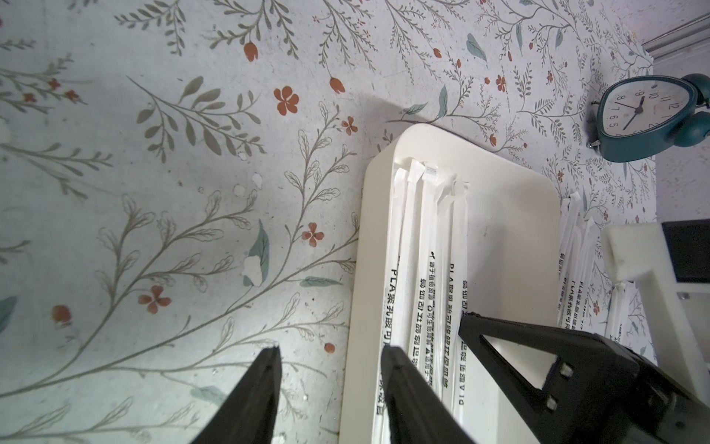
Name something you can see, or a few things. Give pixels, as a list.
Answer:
- teal alarm clock (645, 115)

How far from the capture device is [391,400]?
0.271ft

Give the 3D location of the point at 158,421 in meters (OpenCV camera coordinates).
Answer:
(-0.085, 0.088, 0.116)

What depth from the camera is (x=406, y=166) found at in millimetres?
178

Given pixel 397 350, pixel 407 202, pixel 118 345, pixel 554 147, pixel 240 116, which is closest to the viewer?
pixel 397 350

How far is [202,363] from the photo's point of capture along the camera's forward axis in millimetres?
125

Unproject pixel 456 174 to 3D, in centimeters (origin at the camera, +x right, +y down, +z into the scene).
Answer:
(9.2, -3.4, 19.7)

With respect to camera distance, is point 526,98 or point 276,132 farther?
point 526,98

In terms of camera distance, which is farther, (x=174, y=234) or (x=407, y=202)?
(x=407, y=202)

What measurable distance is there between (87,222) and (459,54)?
0.284m

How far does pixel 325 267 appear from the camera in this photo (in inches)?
6.17

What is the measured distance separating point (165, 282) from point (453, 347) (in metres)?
0.192

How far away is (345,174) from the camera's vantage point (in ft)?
0.545

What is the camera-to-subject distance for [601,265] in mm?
344

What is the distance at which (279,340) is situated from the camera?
0.465ft

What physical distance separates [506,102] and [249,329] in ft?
0.987

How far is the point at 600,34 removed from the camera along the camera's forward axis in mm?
369

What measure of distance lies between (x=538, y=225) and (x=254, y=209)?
240 millimetres
